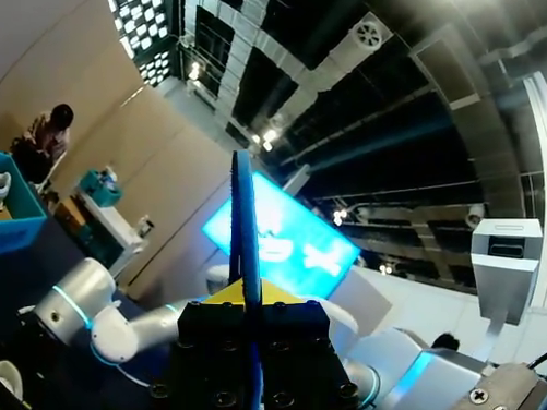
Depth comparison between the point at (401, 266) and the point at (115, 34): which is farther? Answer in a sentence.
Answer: Given the point at (401, 266) and the point at (115, 34), the farther one from the lens is the point at (401, 266).
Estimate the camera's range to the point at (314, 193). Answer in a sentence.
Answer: The point at (314, 193) sits 7.20 m from the camera.
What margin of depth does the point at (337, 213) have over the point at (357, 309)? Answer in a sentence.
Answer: The distance from the camera to the point at (337, 213) exceeds that to the point at (357, 309) by 4.79 m.
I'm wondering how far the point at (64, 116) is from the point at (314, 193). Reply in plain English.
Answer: Straight-line distance, the point at (314, 193) to the point at (64, 116): 6.77 m.
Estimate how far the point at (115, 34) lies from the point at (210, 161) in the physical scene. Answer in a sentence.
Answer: Between the point at (210, 161) and the point at (115, 34), the distance is 1.73 m.
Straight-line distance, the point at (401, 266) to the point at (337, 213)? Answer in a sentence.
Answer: The segment joining the point at (401, 266) and the point at (337, 213) has a length of 2.82 m.
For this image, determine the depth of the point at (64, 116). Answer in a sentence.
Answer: The point at (64, 116) sits 1.02 m from the camera.
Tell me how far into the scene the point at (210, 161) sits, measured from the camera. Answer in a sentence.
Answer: Along the camera's viewing axis, the point at (210, 161) is 2.21 m out.
